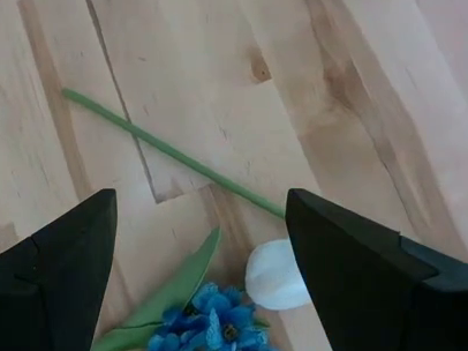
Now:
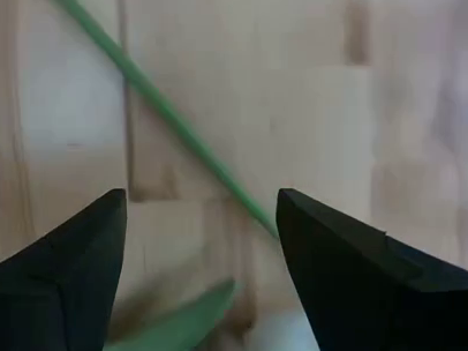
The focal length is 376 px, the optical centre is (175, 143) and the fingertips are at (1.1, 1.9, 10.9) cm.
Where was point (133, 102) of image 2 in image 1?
[141, 147]
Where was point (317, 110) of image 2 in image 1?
[248, 114]
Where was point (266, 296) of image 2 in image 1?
[258, 238]
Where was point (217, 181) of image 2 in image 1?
[203, 176]
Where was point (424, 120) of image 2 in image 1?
[321, 97]
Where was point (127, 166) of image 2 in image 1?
[149, 184]
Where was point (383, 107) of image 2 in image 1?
[289, 98]
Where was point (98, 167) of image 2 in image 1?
[132, 189]
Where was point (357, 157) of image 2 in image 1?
[286, 134]
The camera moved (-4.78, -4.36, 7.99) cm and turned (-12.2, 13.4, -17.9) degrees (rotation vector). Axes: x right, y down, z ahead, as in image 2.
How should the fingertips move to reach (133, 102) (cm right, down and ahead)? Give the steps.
Same point in image 1: (141, 147)
Lens distortion: small
With the camera's turn undone = (141, 147) rotated by (12.2, -13.4, 17.9) degrees = (61, 39)
Parallax in x = 61 - 133 = -72 px
Pixels from centre = 61 - 175 = -114 px
Depth = (focal length * move right - pixels from centre * move ahead) / parallax = (376 * (-4.78) - (-114) * 7.99) / (-72) = (-1797.28 - (-910.86)) / (-72) = -886.42 / (-72) = 12.3 cm
Right of the camera = (x - centre x) * depth / focal length = (133 - 175) * 12.3 / 376 = -1.4 cm
Down from the camera = (y - centre y) * depth / focal length = (102 - 143) * 12.3 / 376 = -1.3 cm
From the fingertips = (right, down, depth) - fingertips = (-1.4, -1.3, 12.3) - (1.1, 1.9, 10.9) = (-2.5, -3.2, 1.4) cm
Would closing now pinch that exact spot? no
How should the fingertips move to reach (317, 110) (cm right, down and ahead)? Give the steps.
Same point in image 1: (248, 114)
Lens distortion: small
With the camera's turn undone = (248, 114) rotated by (12.2, -13.4, 17.9) degrees = (179, 44)
Parallax in x = 179 - 317 = -138 px
Pixels from centre = 179 - 175 = 4 px
Depth = (focal length * move right - pixels from centre * move ahead) / parallax = (376 * (-4.78) - 4 * 7.99) / (-138) = (-1797.28 - 31.96) / (-138) = -1829.24 / (-138) = 13.3 cm
Right of the camera = (x - centre x) * depth / focal length = (317 - 175) * 13.3 / 376 = 5.0 cm
Down from the camera = (y - centre y) * depth / focal length = (110 - 143) * 13.3 / 376 = -1.2 cm
From the fingertips = (right, down, depth) - fingertips = (5.0, -1.2, 13.3) - (1.1, 1.9, 10.9) = (3.9, -3.1, 2.4) cm
Would closing now pinch that exact spot? no
